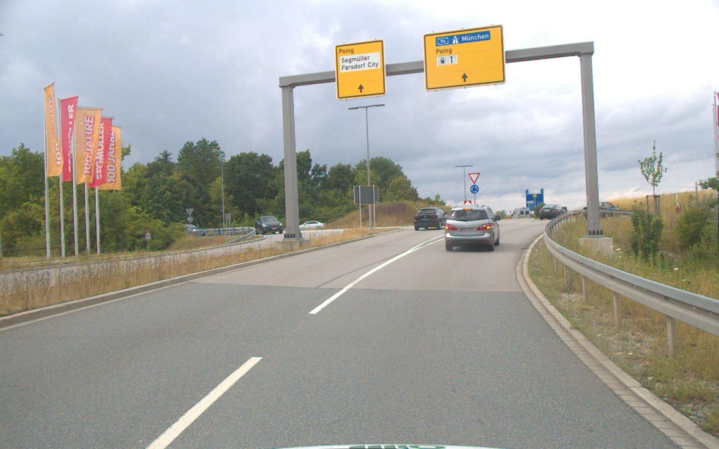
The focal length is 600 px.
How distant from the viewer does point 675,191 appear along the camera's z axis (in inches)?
2671

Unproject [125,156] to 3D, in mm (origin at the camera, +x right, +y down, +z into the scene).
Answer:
(-18022, -4606, 45360)

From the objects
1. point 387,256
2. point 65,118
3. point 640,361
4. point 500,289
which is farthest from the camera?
point 65,118

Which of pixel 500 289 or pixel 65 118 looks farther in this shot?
pixel 65 118

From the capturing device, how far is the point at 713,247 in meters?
27.6

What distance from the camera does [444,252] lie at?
72.1 feet

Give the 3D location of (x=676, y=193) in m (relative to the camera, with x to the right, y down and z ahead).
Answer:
(34.87, -2.93, 67.88)

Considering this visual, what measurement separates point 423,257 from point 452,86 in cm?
668

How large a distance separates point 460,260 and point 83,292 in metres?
11.3

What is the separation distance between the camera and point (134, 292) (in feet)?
37.4

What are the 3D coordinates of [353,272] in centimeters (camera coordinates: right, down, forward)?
(-32, 131, 1600)

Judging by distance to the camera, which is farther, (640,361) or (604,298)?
(604,298)

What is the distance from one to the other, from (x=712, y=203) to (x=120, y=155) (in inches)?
1305

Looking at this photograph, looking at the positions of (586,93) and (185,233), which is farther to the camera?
(185,233)

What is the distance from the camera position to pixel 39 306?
920 centimetres

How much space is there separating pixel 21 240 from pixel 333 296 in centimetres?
4694

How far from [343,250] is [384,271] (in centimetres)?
760

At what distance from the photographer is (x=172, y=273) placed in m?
13.7

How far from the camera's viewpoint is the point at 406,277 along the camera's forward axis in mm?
14393

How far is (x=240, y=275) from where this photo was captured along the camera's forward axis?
48.2 ft

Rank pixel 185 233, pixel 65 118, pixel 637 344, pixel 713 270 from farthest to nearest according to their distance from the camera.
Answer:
pixel 185 233, pixel 65 118, pixel 713 270, pixel 637 344

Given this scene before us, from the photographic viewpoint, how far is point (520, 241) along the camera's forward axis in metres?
26.5

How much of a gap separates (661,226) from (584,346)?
27077 millimetres
